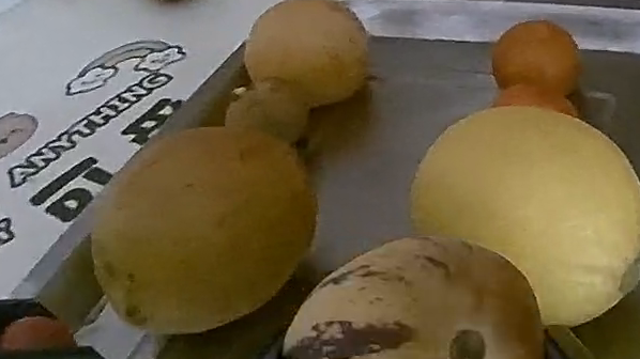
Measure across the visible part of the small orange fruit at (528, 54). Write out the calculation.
Physical size ≈ 3.1 cm
Opposite edges: (494, 49), (579, 62)
Size in pixels = √((579 − 494)² + (62 − 49)²) = 86 px
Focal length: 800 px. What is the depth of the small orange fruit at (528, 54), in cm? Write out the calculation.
Distance = focal length × physical size / size in pixels = 800 × 3.1 / 86 = 28.8 cm
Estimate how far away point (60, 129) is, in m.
0.319
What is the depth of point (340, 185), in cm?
26.6
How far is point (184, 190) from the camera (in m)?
0.197
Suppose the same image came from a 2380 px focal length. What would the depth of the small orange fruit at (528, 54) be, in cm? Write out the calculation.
Distance = focal length × physical size / size in pixels = 2380 × 3.1 / 86 = 85.8 cm
